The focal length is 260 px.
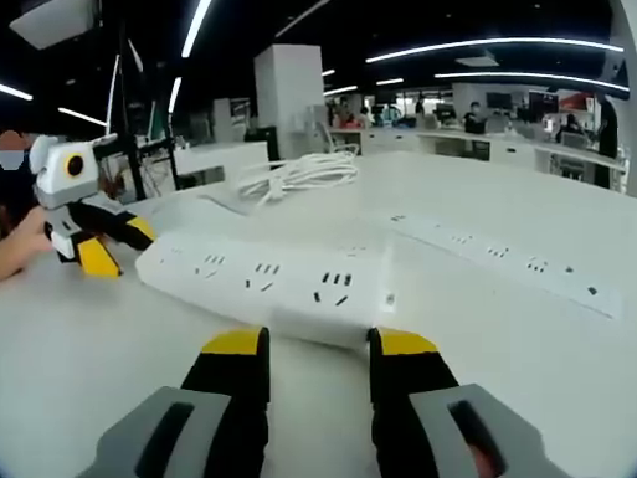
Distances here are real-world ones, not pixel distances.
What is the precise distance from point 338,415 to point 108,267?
200 mm

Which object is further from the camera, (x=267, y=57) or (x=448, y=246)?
(x=267, y=57)

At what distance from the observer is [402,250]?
226 millimetres

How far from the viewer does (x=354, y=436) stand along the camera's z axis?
0.085 m

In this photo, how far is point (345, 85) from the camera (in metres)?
4.486

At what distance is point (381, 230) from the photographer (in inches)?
10.62

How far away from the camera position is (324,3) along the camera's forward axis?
2339mm

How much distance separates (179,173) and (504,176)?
1.945m

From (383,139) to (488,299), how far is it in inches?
98.54

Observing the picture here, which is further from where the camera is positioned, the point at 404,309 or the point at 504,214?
the point at 504,214

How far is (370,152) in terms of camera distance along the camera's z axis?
100.29 inches

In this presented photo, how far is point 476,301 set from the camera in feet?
0.489

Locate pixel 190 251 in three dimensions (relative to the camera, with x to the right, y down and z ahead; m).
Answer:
(-0.104, 0.012, 0.195)

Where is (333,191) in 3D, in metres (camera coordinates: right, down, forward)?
(0.024, -0.076, 0.419)

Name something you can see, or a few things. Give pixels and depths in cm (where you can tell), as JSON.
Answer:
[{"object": "coiled cable", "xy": [297, 179]}, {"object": "strip", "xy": [271, 278], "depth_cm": 15.6}]

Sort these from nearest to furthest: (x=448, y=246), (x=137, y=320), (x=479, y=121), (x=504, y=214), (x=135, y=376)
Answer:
(x=135, y=376) → (x=137, y=320) → (x=448, y=246) → (x=504, y=214) → (x=479, y=121)

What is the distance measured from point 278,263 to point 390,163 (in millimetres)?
567

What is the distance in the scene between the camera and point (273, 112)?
3.922 metres
